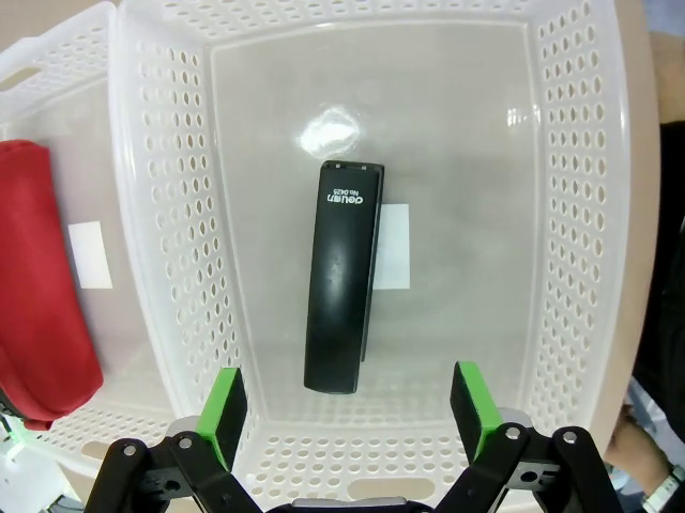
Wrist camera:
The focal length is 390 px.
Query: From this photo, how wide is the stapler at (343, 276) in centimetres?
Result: 2.9 centimetres.
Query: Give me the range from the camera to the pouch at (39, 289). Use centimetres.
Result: 21.3 centimetres.
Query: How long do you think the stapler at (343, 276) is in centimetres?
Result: 11.5 centimetres.
